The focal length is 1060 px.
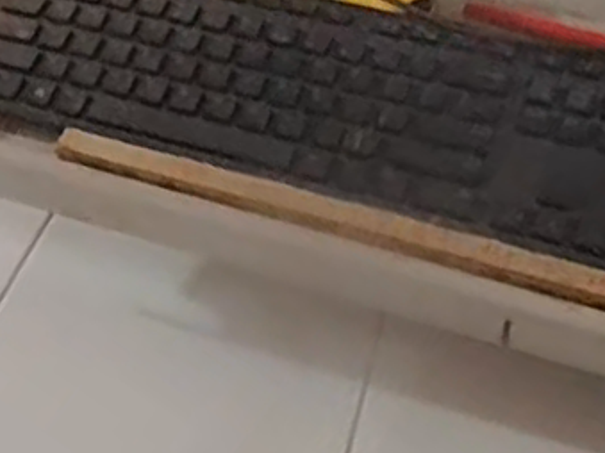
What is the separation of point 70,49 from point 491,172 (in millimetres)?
234

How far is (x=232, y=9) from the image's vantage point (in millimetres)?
576

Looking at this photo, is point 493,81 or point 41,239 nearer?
point 493,81

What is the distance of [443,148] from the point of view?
0.526m

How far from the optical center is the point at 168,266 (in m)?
0.610

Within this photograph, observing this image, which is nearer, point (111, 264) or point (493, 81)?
point (493, 81)

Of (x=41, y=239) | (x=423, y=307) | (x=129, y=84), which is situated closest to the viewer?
(x=423, y=307)

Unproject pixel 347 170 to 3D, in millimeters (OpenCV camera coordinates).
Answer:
(22, -28, 521)

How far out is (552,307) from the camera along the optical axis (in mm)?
491

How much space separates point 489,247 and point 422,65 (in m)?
0.112

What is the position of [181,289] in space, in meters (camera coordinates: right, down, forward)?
(-0.070, 0.036, 0.606)

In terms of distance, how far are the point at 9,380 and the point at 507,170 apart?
27.7 centimetres

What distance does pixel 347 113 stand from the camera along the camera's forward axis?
0.537 m

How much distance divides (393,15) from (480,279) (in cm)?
16.7

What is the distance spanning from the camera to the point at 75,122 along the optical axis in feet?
1.776

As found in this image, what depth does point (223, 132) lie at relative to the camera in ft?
1.753

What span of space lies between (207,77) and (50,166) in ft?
0.309

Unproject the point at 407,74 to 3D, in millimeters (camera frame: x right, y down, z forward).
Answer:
(54, -79, 550)

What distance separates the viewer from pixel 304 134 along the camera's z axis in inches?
20.95

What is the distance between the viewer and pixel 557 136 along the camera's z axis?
20.92 inches

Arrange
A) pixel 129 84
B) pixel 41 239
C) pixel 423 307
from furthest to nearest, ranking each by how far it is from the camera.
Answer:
pixel 41 239, pixel 129 84, pixel 423 307

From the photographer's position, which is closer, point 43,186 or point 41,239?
point 43,186

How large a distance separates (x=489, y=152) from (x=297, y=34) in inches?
4.85
